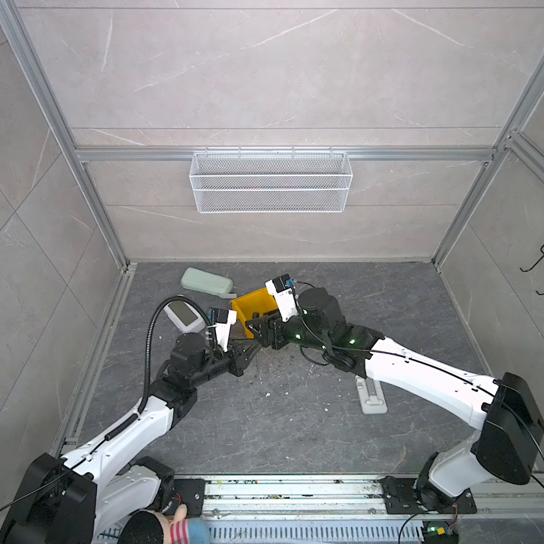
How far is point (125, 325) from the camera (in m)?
1.054
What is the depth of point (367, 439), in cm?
83.6
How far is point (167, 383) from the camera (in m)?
0.640
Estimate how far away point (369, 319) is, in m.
1.072
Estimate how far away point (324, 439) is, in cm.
83.5
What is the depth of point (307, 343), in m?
0.647
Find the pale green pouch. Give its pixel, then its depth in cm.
(209, 282), 113.1 cm
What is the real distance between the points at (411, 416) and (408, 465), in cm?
12.3
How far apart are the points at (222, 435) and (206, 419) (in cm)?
6.1
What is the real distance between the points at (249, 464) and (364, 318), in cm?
56.2
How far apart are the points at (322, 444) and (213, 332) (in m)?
0.413
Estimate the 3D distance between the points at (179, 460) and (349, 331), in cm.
53.4
